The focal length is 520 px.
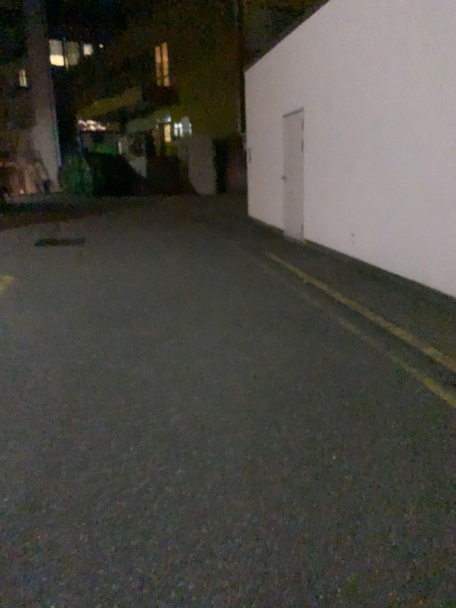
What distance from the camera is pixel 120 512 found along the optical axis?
2.15 metres

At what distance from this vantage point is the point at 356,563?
1.87 metres

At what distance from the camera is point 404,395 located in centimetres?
320

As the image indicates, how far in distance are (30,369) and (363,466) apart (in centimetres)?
240

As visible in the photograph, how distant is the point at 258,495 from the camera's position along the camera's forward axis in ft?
7.38

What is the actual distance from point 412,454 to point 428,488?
0.27 meters

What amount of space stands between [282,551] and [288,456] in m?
0.65

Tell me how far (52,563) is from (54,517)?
0.85 ft

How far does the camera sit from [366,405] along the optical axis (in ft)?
10.1

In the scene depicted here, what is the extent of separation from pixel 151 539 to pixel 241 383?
1493 millimetres

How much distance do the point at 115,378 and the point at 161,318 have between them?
4.33 ft

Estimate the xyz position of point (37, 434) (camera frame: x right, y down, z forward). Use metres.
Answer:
(-1.02, 0.70, 2.78)

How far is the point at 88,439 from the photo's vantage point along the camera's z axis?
107 inches

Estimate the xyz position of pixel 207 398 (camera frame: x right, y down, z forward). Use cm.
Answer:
(-12, 58, 319)

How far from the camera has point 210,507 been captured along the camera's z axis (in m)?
2.17

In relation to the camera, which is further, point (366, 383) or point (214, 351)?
point (214, 351)

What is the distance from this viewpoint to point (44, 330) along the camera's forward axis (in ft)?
14.7

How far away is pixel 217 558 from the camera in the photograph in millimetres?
1896

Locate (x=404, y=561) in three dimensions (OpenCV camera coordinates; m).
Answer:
(0.64, 0.93, 1.88)
